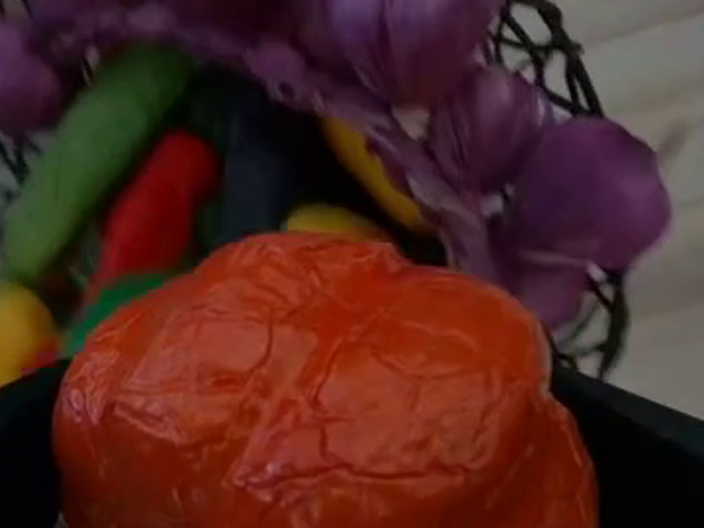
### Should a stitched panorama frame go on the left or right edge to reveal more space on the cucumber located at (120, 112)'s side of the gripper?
left

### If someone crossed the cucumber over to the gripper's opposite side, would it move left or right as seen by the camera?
right

